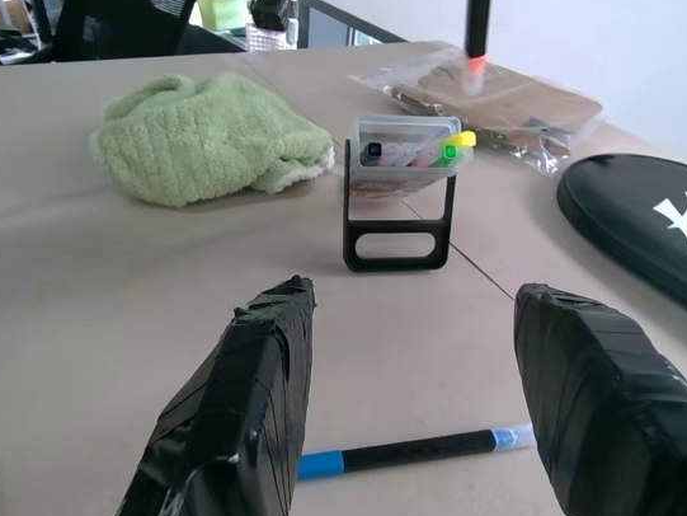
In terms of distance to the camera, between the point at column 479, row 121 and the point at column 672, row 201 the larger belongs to the point at column 479, row 121.
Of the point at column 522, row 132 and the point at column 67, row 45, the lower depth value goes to the point at column 522, row 132.
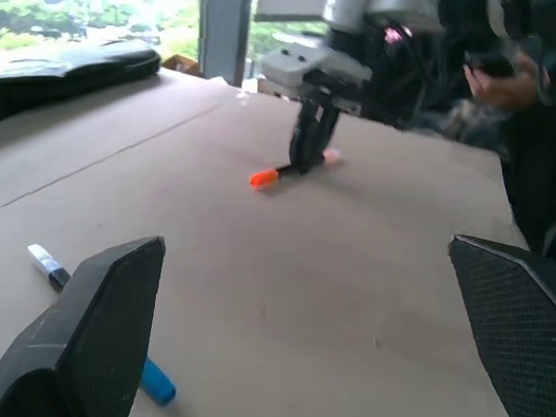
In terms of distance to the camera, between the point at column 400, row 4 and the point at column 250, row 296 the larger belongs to the point at column 400, row 4.
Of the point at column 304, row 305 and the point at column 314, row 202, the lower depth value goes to the point at column 304, row 305.
